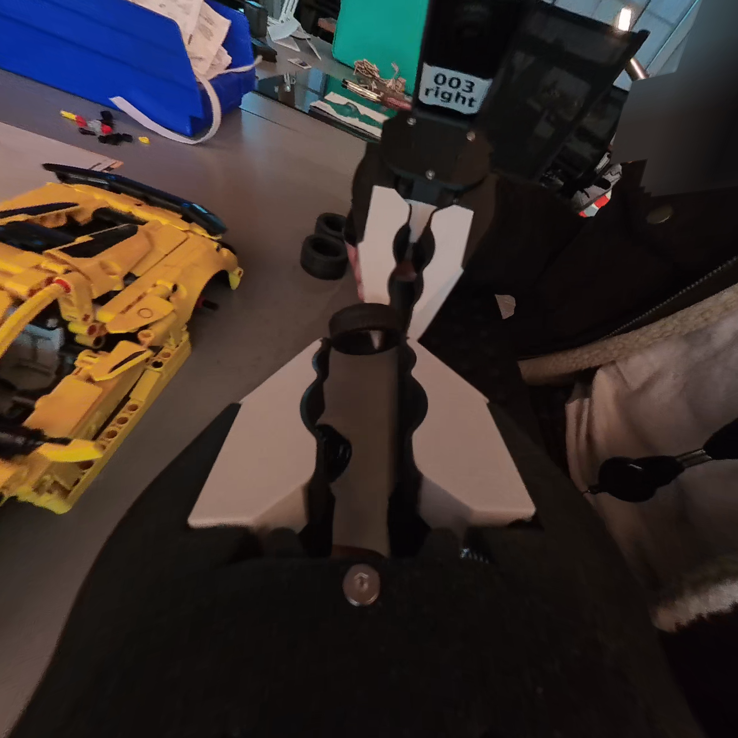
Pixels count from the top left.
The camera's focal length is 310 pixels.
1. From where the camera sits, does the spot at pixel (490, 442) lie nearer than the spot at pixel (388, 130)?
Yes
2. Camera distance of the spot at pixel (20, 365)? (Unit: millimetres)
144
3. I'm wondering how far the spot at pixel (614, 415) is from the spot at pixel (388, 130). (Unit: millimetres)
301
